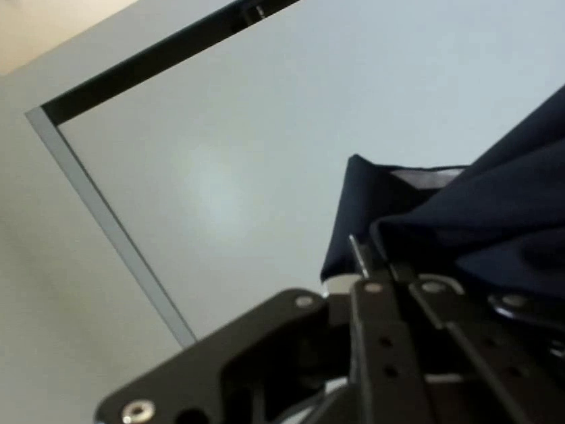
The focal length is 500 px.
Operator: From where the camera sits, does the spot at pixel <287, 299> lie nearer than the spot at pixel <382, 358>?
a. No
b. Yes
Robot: a. No
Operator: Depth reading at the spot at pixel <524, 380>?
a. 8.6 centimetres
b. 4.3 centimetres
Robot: a. 8.6 centimetres
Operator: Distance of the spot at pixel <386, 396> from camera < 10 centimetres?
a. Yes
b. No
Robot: a. Yes
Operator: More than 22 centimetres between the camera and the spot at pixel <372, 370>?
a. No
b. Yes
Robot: a. No
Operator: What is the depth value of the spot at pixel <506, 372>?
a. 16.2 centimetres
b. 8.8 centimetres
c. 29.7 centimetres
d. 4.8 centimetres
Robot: b. 8.8 centimetres
